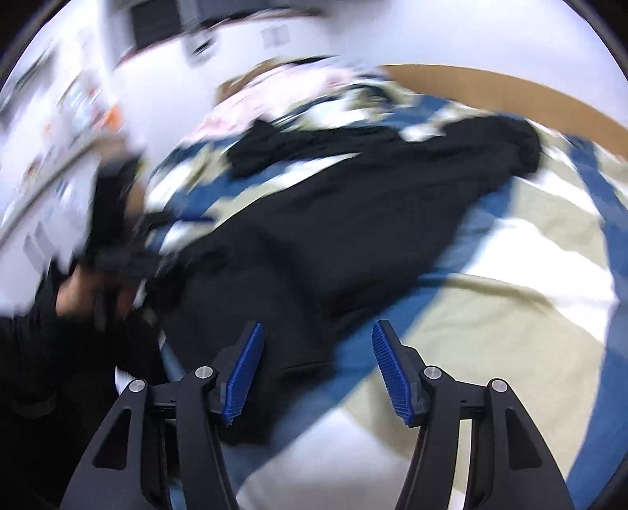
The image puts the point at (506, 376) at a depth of 4.3 in.
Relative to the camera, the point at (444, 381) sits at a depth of 2.6 in.
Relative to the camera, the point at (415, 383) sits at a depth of 2.8 in.
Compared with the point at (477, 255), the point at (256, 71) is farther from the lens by 30.0 in.
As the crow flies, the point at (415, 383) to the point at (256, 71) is 55.8 in.
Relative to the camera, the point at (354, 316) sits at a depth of 6.7 in.
